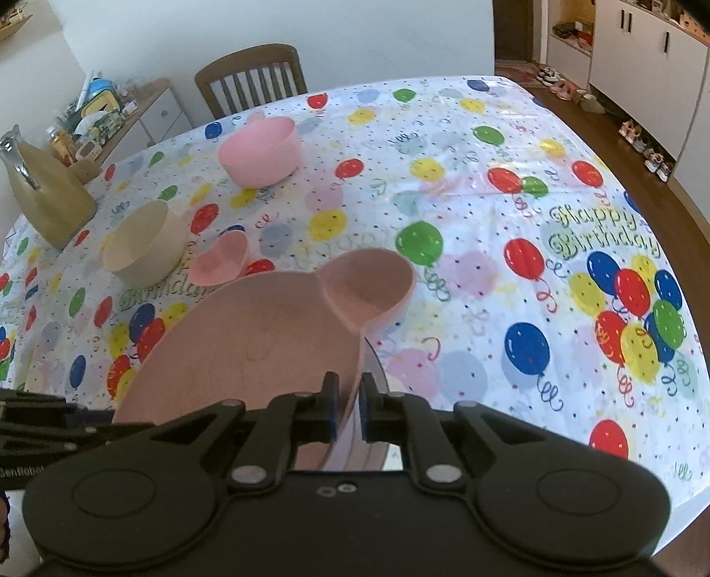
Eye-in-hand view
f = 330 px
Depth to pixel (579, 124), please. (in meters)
About 1.571 m.
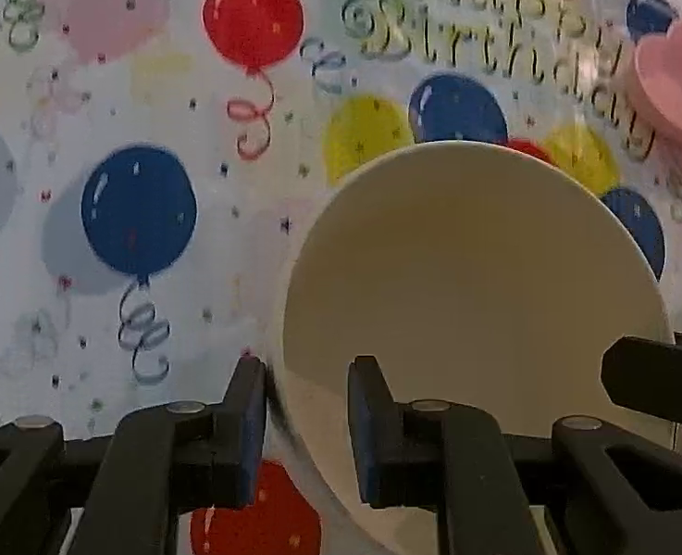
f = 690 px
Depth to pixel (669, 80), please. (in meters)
About 0.304 m.
